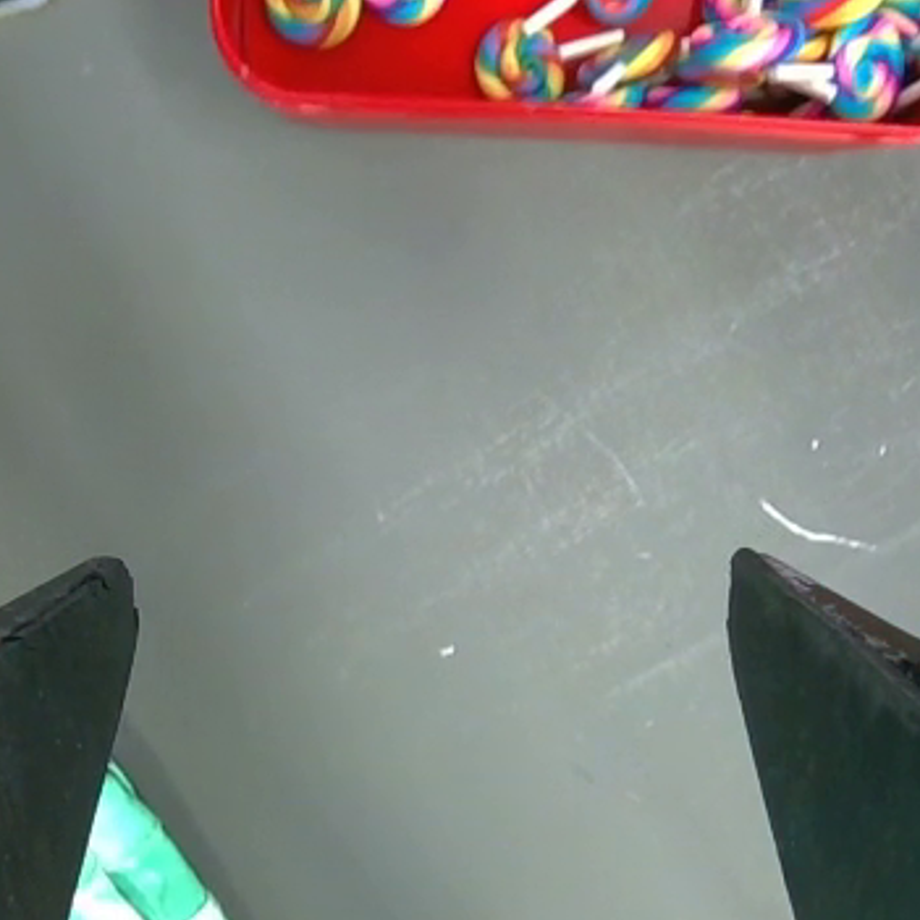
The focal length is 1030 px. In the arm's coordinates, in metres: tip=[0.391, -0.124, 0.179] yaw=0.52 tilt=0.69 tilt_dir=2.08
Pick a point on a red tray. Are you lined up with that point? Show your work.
Red tray: pixel (391, 74)
Where the gripper would land if it went straight down: (425, 417)
Error right in the image: about -0.009 m
Error up in the image: about 0.097 m
Image right, in the arm's axes = (cos(yaw), sin(yaw)) = (cos(0.52), sin(0.52)) = (0.868, 0.497)
Image up, in the arm's axes = (-sin(yaw), cos(yaw)) = (-0.497, 0.868)
Move = error right * image right + error up * image up = -0.009 * (0.868, 0.497) + 0.097 * (-0.497, 0.868) = (-0.056, 0.080) m
Target = tip + move = (0.391, -0.124) + (-0.056, 0.080) = (0.335, -0.044) m
Length of the move = sqrt((-0.056)^2 + 0.080^2) = 0.098 m
Lined up (within 0.02 m)? 0.098 >= 0.02, so no
